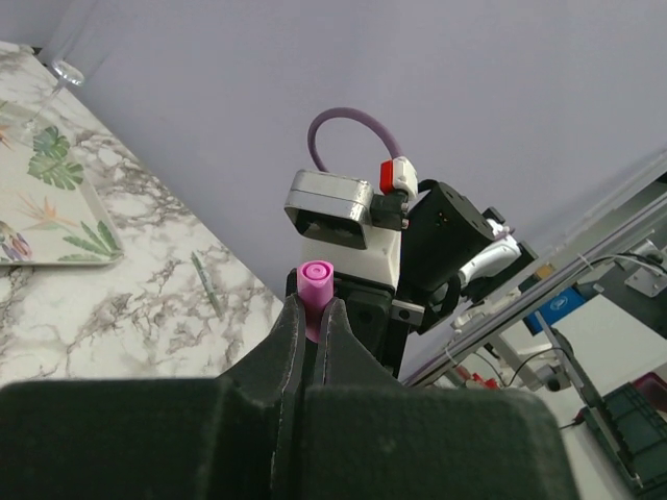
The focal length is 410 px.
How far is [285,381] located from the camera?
7.5cm

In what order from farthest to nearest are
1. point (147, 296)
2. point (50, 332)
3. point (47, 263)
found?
1. point (147, 296)
2. point (47, 263)
3. point (50, 332)

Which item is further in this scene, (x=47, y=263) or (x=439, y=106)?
(x=439, y=106)

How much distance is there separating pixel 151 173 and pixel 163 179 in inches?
2.22

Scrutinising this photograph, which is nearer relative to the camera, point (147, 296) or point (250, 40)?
point (147, 296)

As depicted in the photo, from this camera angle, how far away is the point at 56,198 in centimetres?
56.4

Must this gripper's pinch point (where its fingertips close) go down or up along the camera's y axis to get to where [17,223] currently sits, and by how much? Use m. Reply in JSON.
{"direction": "up", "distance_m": 0.057}

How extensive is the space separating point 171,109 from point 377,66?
1.384ft

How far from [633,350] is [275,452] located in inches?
140.76

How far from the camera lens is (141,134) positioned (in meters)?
0.84

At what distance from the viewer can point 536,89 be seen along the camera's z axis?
30.44 inches

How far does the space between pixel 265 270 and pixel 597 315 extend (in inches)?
129.99

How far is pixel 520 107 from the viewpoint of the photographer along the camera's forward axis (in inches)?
30.94

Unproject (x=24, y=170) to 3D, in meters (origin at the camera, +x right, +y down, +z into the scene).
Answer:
(-0.425, -0.115, 0.549)

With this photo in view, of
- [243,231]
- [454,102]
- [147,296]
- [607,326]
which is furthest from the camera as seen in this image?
[607,326]

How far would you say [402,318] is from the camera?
225 millimetres

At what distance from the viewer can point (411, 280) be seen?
0.29 meters

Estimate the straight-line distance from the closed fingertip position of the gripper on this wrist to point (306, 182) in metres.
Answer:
0.08

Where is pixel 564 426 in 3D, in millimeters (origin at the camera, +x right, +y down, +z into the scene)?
(1453, 1094, 2574)

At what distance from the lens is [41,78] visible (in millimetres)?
731

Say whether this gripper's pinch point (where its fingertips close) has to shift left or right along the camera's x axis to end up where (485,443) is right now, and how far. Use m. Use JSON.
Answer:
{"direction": "right", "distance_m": 0.017}

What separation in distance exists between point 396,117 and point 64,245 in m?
0.61

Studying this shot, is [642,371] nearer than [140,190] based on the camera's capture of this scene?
No

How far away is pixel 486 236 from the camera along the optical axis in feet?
0.89

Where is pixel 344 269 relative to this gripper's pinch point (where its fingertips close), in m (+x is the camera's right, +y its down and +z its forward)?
(0.011, -0.011, 0.084)

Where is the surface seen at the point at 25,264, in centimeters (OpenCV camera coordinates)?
(-35.0, 1.0, 45.4)

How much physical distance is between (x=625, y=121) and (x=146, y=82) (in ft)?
3.11
